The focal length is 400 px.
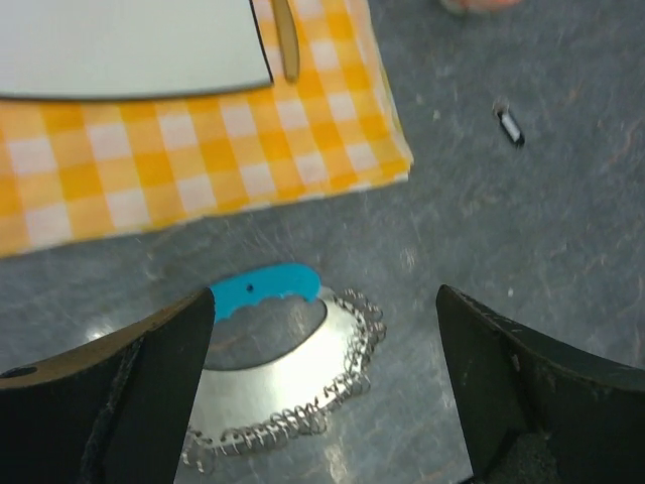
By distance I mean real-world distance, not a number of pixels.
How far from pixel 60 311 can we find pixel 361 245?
9.30 inches

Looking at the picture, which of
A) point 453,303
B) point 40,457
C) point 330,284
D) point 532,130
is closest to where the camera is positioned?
point 40,457

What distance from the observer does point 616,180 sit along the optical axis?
515mm

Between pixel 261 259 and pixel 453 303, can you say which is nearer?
pixel 453 303

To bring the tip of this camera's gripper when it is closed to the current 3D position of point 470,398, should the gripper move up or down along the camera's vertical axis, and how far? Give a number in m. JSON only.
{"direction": "down", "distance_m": 0.027}

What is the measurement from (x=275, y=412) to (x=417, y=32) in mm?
405

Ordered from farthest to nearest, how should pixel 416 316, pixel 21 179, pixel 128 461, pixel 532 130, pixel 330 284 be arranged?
pixel 532 130 > pixel 416 316 > pixel 330 284 > pixel 21 179 > pixel 128 461

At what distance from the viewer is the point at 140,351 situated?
9.0 centimetres

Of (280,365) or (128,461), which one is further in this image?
(280,365)

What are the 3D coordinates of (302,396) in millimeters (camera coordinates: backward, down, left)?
(-319, 124, 21)

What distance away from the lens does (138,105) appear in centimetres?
30.0

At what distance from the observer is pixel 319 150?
352 mm

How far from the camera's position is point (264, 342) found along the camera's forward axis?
315mm

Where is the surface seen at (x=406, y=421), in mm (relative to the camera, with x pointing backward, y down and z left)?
(-349, 159, -70)

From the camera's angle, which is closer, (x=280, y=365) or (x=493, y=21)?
(x=280, y=365)

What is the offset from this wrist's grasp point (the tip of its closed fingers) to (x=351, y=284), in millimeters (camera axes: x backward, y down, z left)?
(-201, 18, -22)

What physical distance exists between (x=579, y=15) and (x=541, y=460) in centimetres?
66.3

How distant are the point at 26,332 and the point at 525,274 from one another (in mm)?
449

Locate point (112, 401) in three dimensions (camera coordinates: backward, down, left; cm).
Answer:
(-7.9, 3.2, 4.4)

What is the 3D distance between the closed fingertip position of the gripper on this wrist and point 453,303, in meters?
0.05

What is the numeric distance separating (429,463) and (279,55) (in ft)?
1.28

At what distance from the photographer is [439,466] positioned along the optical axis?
0.35m

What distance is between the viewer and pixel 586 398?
63mm

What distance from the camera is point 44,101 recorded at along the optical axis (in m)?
0.28

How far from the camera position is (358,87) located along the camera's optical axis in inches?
14.94

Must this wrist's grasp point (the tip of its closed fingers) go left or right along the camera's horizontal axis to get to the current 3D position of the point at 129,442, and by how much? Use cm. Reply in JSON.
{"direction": "left", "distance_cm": 4.2}

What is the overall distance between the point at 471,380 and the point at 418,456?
282 millimetres
